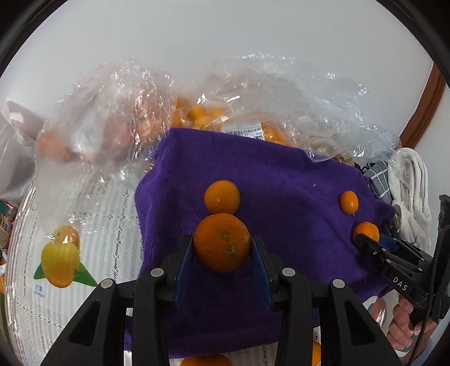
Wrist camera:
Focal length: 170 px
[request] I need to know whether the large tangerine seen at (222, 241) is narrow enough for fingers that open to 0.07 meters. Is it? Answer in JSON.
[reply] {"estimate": true}
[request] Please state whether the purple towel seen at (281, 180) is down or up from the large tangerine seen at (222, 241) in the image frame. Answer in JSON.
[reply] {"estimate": "up"}
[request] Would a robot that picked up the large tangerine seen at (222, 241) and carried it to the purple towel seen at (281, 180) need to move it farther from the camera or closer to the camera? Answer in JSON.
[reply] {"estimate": "farther"}
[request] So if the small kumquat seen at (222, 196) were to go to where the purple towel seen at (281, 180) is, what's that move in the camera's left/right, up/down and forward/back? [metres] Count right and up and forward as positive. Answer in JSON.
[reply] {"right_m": 0.079, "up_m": 0.021, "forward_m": 0.069}
